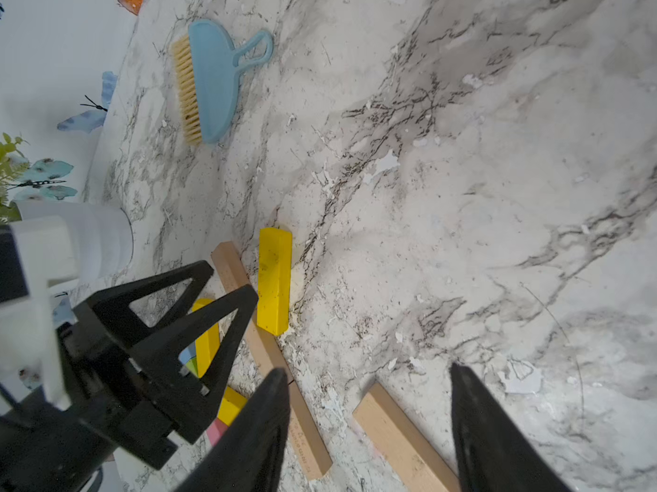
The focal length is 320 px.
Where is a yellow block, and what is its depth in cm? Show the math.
Position in the image: (275, 240)
Edge pixels: (271, 332), (276, 228)
Apparent size = sqrt((276 - 271)^2 + (332 - 228)^2) = 104 px
Actual size ≈ 9.3 cm
Depth = focal length * actual size / apparent size = 320 * 9.3 / 104 = 28.6 cm
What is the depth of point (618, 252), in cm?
16.0
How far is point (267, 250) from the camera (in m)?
0.290
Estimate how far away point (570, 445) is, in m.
0.179
